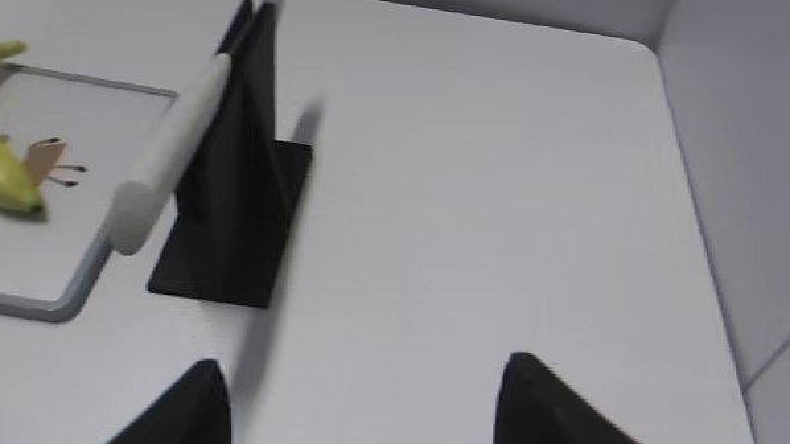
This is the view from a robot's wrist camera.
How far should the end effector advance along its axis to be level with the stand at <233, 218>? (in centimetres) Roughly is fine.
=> 28 cm
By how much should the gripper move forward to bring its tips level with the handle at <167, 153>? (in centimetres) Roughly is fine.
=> 18 cm
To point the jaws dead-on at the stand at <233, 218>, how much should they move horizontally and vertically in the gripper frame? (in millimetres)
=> 78 mm to the left, then 61 mm down
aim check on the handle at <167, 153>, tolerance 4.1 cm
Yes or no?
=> No
